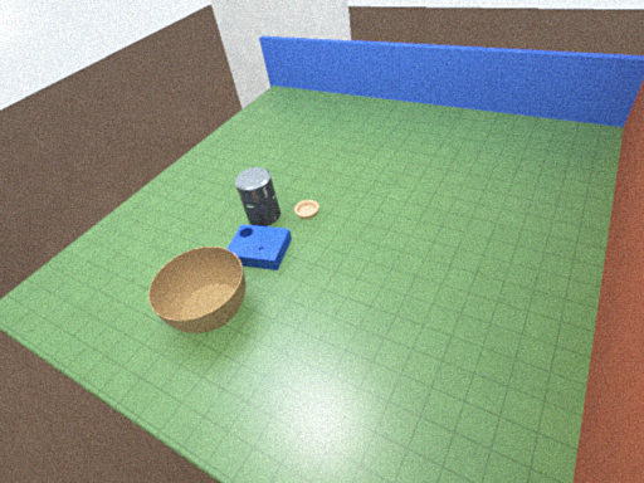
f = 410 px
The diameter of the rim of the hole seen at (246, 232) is 2.9 cm.
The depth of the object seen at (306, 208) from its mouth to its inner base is 1.0 cm.
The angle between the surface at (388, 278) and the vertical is 90 deg.
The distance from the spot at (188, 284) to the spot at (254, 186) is 22.7 cm.
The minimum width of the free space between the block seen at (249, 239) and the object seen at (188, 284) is 3.5 cm.
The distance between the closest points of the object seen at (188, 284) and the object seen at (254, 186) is 13.6 cm.
